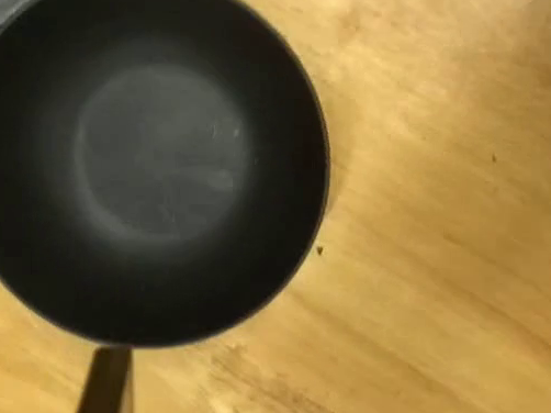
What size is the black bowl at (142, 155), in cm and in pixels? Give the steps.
True size ≈ 16.8 cm
Edges: (7, 25), (276, 295)
Size in the image = √((276 − 7)² + (295 − 25)²) = 381 px
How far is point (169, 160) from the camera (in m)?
0.414
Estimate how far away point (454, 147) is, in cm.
39.1
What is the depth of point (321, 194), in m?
0.355
